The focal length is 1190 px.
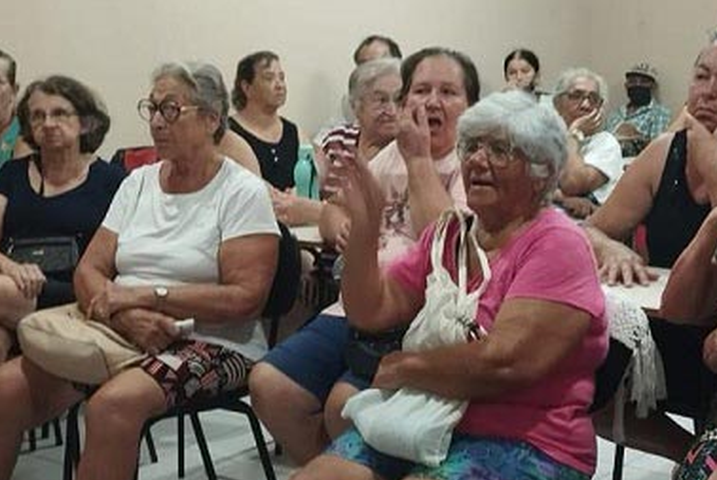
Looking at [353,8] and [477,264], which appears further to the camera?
[353,8]

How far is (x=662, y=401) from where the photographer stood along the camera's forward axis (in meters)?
2.56

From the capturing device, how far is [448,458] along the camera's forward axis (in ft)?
7.08

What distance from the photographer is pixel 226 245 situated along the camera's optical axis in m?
3.01

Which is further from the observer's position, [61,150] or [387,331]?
[61,150]

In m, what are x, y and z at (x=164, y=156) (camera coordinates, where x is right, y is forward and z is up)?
(-0.50, 3.17, 0.22)

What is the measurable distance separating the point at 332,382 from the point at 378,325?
42 centimetres

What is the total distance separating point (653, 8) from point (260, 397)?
219 inches

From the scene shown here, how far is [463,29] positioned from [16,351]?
406 cm

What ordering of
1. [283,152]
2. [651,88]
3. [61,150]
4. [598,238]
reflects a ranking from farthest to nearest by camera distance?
[651,88]
[283,152]
[61,150]
[598,238]

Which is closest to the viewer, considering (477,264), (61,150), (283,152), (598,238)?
(477,264)

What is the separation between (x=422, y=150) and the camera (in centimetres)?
268

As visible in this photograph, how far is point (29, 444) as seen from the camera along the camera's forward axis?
4.09 m

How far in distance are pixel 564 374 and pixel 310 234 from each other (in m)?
1.56

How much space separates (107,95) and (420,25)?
81.4 inches

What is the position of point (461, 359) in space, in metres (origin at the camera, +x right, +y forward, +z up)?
(0.19, 2.14, -0.22)

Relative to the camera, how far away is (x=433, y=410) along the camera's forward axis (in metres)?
2.16

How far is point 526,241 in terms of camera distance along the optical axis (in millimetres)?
2213

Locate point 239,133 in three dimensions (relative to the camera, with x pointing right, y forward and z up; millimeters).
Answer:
(-486, 5036, 445)

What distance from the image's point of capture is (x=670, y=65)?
7.57m

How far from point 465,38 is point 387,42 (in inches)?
50.8

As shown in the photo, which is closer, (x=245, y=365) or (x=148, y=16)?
(x=245, y=365)

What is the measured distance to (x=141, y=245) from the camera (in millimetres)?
3098
